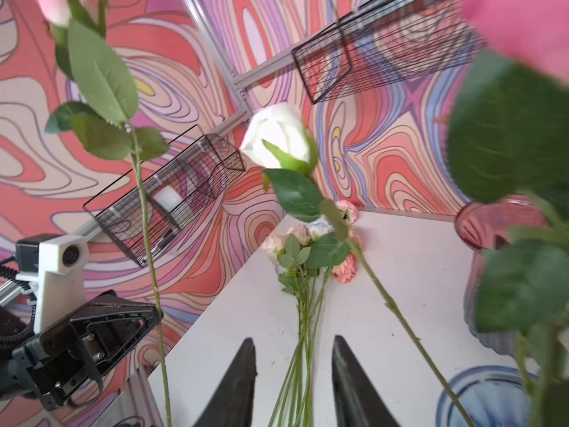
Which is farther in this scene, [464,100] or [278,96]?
[278,96]

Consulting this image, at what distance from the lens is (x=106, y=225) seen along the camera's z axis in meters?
0.60

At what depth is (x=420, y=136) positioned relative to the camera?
1.756 ft

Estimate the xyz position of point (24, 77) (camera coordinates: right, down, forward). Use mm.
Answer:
(-552, -271, 515)

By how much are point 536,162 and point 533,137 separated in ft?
0.03

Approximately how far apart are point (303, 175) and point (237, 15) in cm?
69.1

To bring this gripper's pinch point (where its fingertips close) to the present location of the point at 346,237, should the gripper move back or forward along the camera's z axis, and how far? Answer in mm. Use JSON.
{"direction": "forward", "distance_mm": 89}

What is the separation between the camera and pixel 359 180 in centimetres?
73.4

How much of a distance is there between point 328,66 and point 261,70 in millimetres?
199

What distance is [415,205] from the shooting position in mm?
651

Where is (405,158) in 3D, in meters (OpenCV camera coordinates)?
(0.301, -0.129, 0.590)

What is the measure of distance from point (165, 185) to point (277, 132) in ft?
2.01

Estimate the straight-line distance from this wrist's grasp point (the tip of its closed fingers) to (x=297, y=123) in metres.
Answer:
0.14

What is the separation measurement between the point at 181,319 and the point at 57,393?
0.60 m

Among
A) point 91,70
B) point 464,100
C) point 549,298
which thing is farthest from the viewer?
point 91,70

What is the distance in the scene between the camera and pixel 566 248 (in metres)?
0.10

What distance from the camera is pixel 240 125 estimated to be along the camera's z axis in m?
0.84

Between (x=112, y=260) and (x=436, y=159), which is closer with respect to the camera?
(x=436, y=159)

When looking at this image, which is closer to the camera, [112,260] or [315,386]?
[315,386]

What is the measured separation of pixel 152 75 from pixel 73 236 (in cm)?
57.3

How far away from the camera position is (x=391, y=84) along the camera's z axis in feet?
1.68

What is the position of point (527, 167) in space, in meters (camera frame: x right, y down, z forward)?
(0.086, -0.015, 0.082)

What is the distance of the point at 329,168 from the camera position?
0.79 m

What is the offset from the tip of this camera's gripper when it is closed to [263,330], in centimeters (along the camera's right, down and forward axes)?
(-5.2, 22.2, 50.0)

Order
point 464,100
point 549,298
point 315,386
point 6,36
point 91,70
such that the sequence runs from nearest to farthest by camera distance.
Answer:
point 464,100, point 549,298, point 91,70, point 315,386, point 6,36

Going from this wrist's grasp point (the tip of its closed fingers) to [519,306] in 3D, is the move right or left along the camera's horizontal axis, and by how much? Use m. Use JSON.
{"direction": "right", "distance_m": 0.103}

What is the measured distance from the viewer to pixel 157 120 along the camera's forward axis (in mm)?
680
